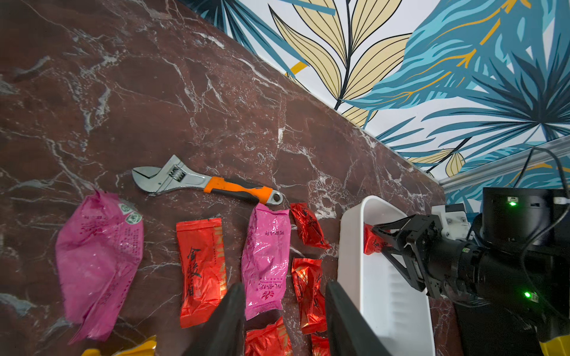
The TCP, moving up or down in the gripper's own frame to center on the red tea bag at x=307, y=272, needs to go 16.6 cm down.
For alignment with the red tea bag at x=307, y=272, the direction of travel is right.
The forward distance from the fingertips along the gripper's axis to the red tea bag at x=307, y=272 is 14.4 cm.
